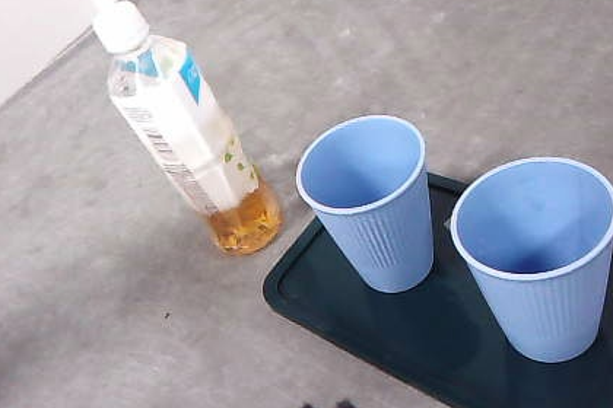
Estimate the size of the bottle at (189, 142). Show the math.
Actual size ≈ 21.1 cm
Edge pixels: (109, 6), (254, 250)
Apparent size = √((254 − 109)² + (250 − 6)²) = 284 px
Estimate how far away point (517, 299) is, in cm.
34.4
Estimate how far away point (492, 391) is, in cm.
40.5
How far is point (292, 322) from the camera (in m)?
0.49
